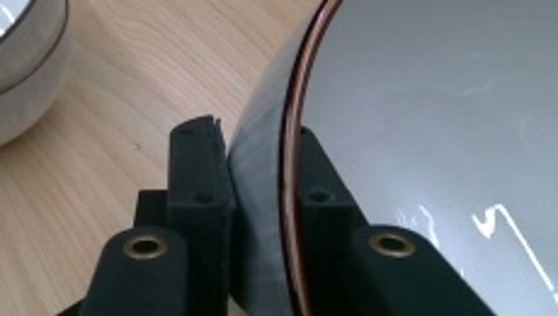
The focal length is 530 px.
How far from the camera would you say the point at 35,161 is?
about 0.247 m
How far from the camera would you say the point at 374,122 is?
about 0.153 m
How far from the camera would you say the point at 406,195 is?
about 0.164 m
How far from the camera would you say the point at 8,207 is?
about 0.231 m
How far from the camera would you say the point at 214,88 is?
about 0.293 m
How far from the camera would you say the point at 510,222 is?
about 0.163 m
